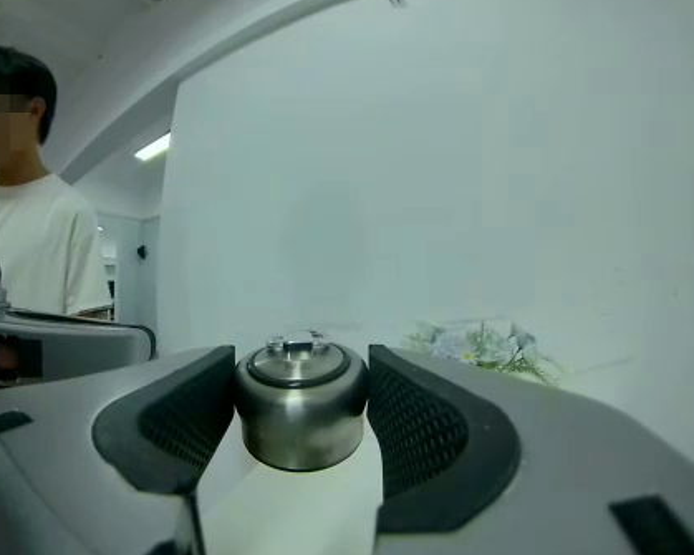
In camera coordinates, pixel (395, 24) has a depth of 52.9 centimetres.
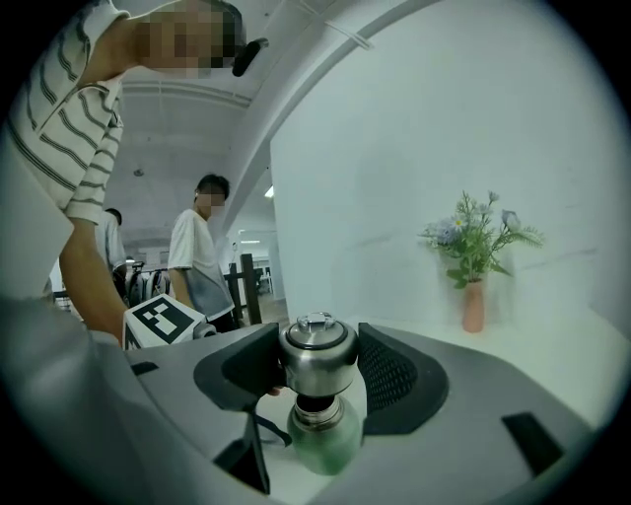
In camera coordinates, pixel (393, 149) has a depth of 41.0 centimetres.
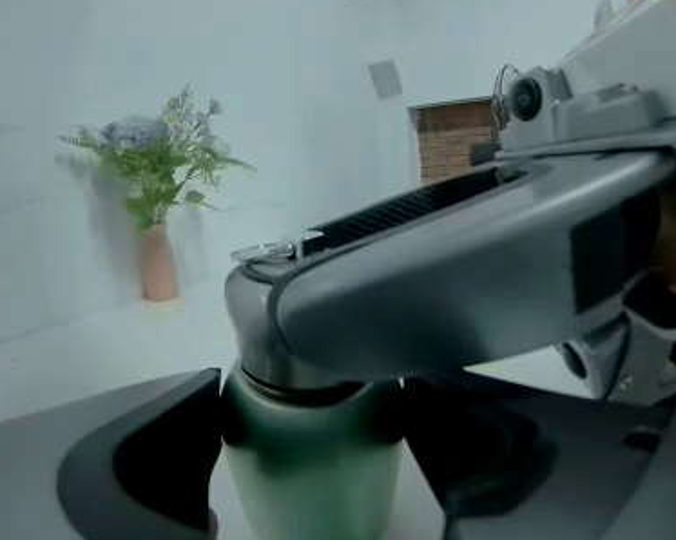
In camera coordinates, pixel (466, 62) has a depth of 119.9 centimetres.
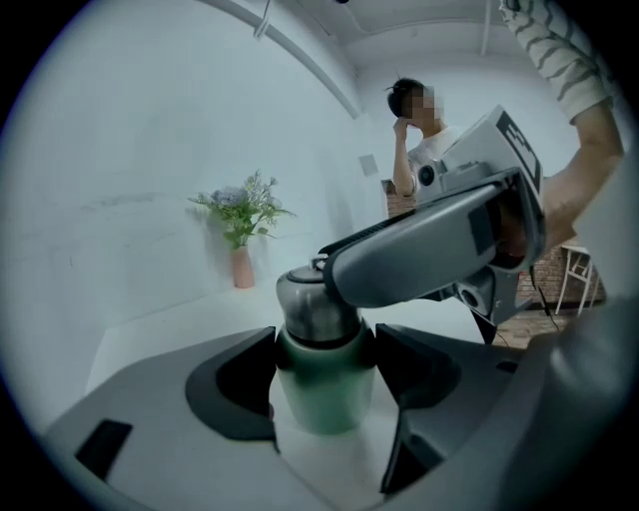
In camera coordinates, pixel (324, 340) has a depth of 8.3 centimetres.
